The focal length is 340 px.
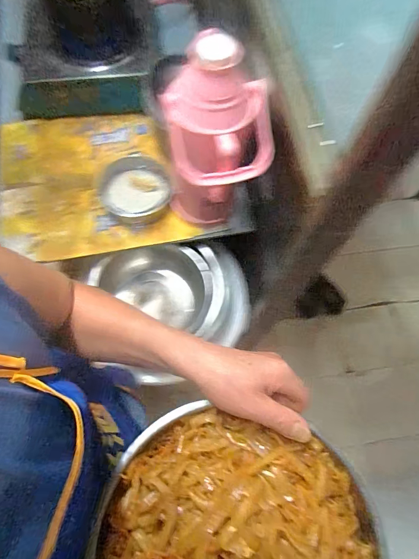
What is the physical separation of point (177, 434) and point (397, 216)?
1828 millimetres

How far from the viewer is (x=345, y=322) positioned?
1.659 m

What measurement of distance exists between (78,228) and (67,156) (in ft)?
0.676

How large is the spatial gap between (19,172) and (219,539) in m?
0.882

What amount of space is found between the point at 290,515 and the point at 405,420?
1.455m

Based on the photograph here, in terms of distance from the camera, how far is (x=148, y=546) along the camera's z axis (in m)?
0.299

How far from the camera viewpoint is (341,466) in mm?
346

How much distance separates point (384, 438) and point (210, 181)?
1.397m

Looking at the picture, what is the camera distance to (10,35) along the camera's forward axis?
1088 mm

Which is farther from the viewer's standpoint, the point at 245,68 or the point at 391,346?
the point at 391,346

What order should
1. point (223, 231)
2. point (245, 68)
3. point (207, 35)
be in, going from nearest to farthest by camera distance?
point (207, 35) < point (245, 68) < point (223, 231)

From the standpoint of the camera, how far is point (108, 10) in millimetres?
866

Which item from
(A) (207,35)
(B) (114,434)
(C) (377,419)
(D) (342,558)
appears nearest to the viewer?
(D) (342,558)

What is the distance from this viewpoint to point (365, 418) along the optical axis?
4.882 ft

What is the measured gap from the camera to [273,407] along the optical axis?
12.59 inches

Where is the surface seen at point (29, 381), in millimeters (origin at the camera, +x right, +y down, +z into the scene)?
(-140, 79, 263)

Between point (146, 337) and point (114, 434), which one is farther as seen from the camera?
point (114, 434)

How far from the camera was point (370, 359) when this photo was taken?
160.5 centimetres

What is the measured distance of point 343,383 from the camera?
1.523 meters

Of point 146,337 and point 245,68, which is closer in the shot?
point 146,337

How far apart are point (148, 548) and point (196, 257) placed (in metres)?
0.611

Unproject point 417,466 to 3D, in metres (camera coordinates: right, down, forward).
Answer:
(0.820, 0.737, 1.342)

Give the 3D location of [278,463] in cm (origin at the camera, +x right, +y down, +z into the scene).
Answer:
(6.6, 17.7, 32.5)
